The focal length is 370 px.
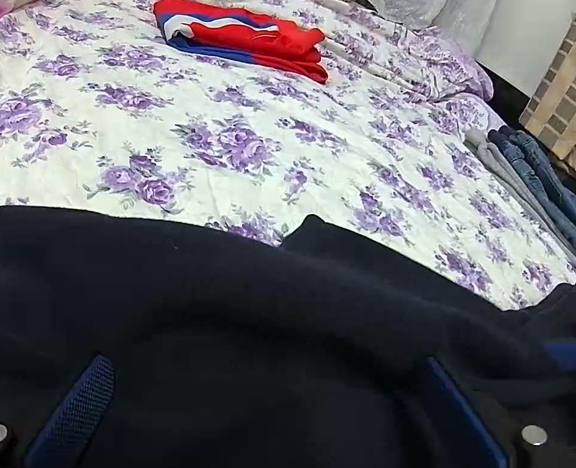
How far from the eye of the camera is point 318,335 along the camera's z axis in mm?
108

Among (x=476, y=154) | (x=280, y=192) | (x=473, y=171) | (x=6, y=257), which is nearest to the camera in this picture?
(x=6, y=257)

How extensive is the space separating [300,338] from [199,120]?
0.659ft

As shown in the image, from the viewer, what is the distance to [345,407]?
10.3 cm

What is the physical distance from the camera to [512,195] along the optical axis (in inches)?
19.23

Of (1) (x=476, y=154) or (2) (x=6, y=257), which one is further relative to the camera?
(1) (x=476, y=154)

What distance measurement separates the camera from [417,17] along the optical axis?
0.788 metres

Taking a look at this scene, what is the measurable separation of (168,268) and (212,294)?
0.050ft

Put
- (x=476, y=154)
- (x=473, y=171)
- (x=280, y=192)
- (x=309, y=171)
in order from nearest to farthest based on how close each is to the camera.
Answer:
(x=280, y=192)
(x=309, y=171)
(x=473, y=171)
(x=476, y=154)

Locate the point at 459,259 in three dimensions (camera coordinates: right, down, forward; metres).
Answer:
(0.129, 0.018, 0.258)

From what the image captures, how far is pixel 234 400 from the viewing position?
0.316 feet

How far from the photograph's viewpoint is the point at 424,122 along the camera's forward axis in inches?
21.14

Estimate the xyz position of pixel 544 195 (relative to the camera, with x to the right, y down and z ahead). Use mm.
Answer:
(397, -65, 472)

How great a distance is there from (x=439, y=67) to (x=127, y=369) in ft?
2.971

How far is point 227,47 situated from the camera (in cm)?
41.8

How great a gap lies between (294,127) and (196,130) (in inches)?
3.50

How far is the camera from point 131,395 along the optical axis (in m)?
0.088

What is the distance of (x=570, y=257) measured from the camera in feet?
1.368

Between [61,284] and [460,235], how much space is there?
0.306m

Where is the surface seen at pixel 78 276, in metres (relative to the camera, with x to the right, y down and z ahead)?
(-0.061, 0.012, 0.096)

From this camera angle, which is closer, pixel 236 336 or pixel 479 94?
pixel 236 336

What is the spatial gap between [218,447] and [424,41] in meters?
0.961

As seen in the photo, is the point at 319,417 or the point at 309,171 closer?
the point at 319,417
